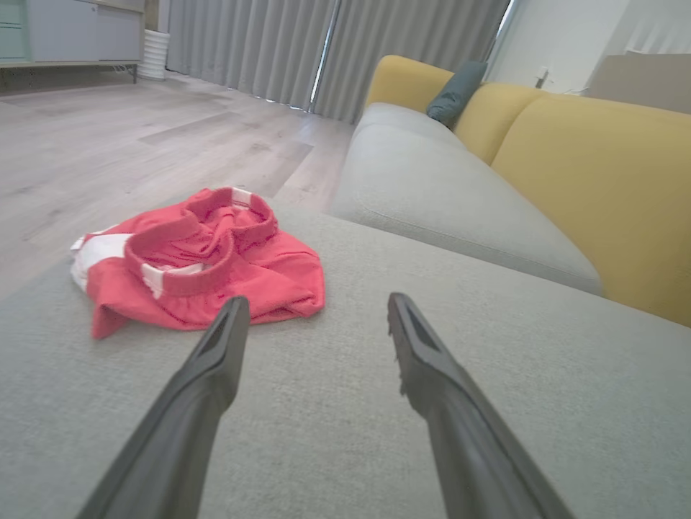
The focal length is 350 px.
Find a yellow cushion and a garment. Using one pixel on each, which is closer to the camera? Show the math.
Yellow cushion: pixel (651, 181), depth: about 69.8 cm
Garment: pixel (204, 251), depth: about 29.0 cm
Comparison: 29.0 < 69.8
Closer to the camera: garment
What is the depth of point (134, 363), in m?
0.23
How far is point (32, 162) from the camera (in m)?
1.20
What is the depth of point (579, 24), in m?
1.77
